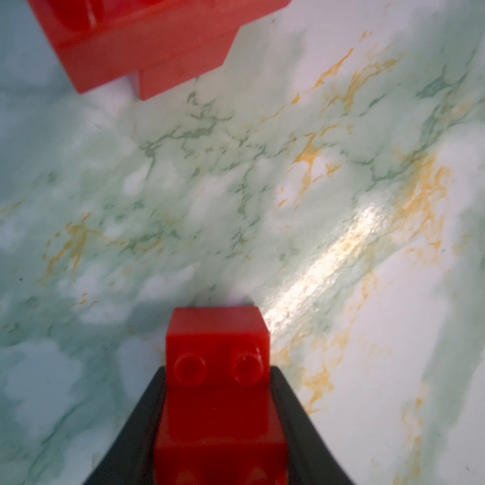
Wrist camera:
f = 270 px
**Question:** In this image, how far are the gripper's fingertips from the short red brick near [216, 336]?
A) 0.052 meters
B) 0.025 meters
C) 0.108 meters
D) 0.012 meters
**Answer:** B

